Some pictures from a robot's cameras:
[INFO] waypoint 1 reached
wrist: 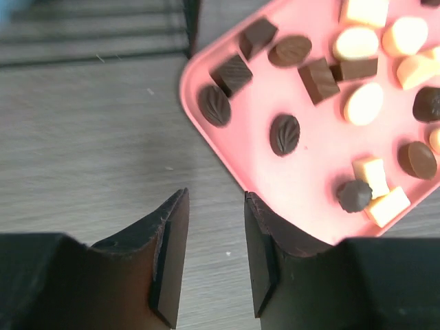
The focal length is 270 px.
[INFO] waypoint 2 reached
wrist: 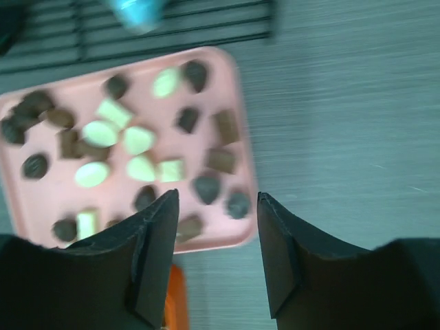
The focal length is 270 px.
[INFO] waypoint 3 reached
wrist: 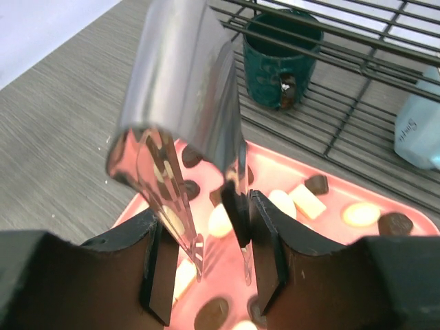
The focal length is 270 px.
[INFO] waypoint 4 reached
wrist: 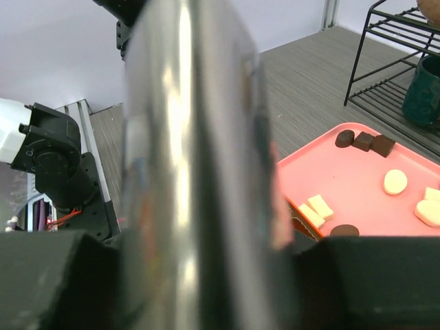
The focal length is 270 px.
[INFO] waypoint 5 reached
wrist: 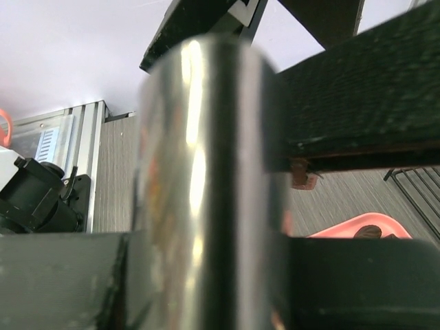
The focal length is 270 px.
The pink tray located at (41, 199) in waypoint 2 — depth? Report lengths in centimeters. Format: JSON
{"answer_cm": 34.1}
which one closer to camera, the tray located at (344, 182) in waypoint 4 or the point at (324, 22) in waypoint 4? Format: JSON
{"answer": "tray located at (344, 182) in waypoint 4"}
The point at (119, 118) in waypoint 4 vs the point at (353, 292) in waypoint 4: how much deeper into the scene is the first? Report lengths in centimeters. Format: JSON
{"answer_cm": 53.8}
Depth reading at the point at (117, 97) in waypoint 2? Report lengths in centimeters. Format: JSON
{"answer_cm": 30.9}
